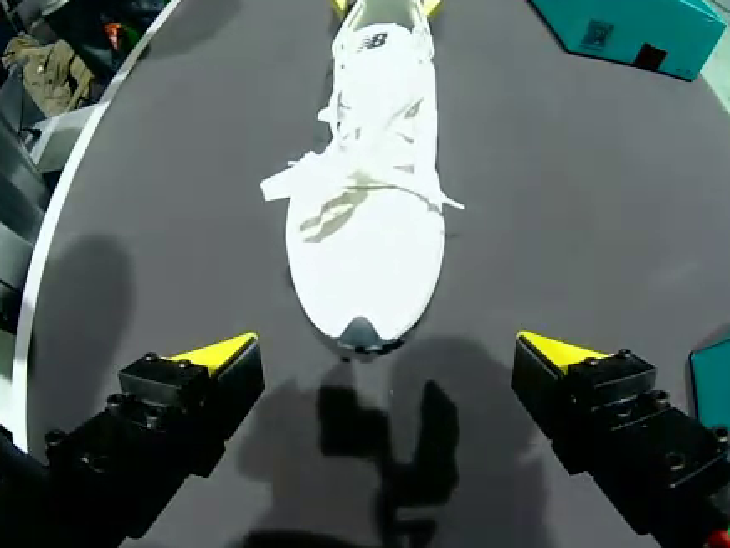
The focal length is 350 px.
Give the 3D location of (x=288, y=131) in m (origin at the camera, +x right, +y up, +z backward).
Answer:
(-0.072, 0.129, -0.303)

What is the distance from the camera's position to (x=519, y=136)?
29.4cm

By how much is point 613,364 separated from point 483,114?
0.296 metres

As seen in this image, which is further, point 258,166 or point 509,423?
point 258,166

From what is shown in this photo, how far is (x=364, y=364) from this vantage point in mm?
231

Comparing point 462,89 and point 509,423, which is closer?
point 509,423

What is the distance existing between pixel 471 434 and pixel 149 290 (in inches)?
10.25

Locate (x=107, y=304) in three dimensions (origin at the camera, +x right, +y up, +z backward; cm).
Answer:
(-22.1, -3.6, -24.8)

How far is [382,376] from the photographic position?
0.227 metres

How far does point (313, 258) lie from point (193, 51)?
38.6 centimetres

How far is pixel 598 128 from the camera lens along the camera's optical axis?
0.298 metres

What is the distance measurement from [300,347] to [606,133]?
14.38 inches

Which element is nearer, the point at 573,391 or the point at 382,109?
the point at 573,391

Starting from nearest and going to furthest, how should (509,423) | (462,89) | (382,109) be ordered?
(382,109), (509,423), (462,89)

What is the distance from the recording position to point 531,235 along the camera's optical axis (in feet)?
0.846

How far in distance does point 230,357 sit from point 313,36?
411mm

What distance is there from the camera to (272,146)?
297mm

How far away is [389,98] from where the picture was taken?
0.192 m

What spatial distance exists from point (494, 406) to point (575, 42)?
0.446 meters

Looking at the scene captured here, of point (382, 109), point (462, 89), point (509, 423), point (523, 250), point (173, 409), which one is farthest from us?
point (462, 89)

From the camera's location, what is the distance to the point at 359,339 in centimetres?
18.7

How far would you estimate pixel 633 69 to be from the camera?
34.2 centimetres

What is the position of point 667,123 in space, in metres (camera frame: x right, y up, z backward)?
(0.391, 0.175, -0.303)
